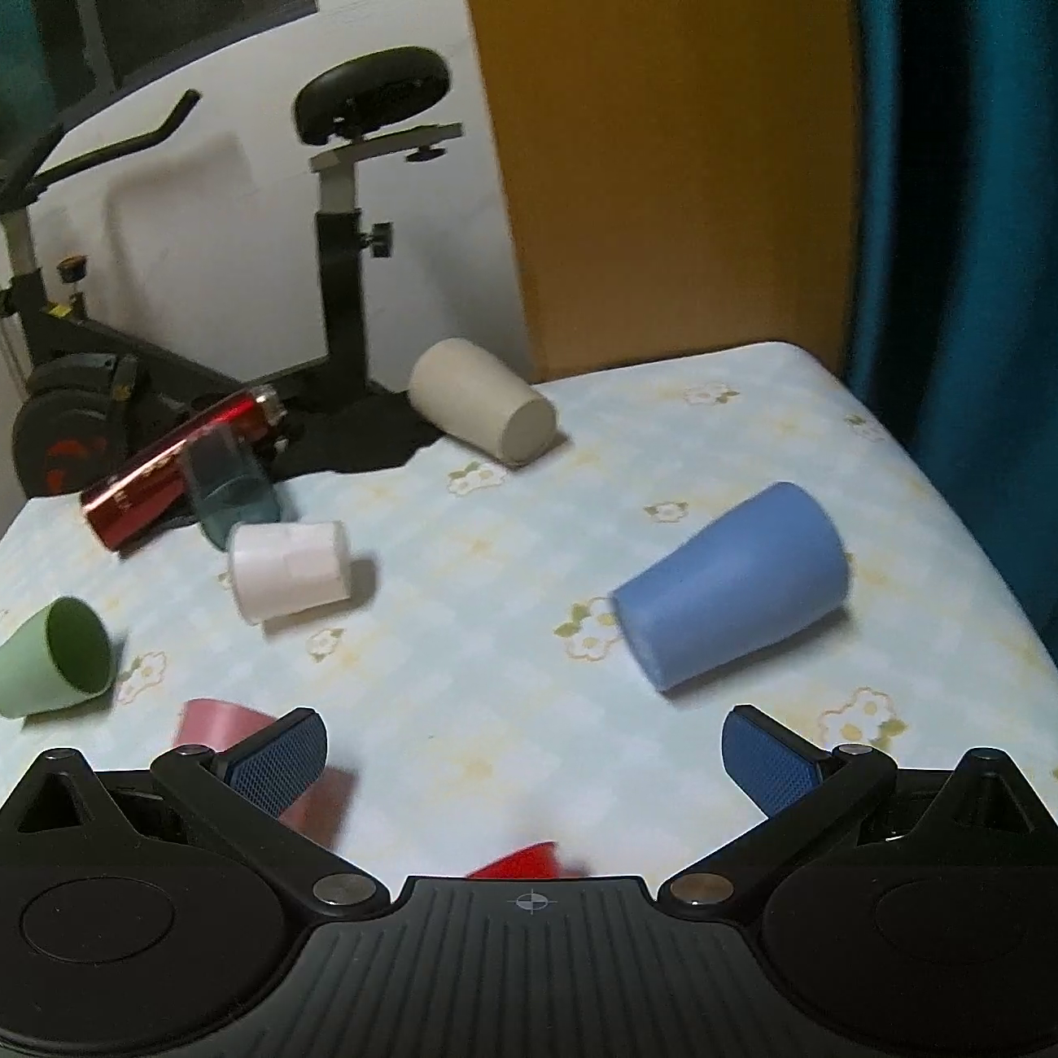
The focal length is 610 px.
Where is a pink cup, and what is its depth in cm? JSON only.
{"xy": [226, 725], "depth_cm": 20.9}
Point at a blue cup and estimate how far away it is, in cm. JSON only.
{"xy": [732, 587], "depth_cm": 24.4}
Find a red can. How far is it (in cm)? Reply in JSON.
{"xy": [169, 472], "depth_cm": 41.7}
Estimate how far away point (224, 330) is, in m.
0.987
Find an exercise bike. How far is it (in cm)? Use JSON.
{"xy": [340, 245], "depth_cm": 67.8}
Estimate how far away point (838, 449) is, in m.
0.376
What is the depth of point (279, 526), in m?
0.326
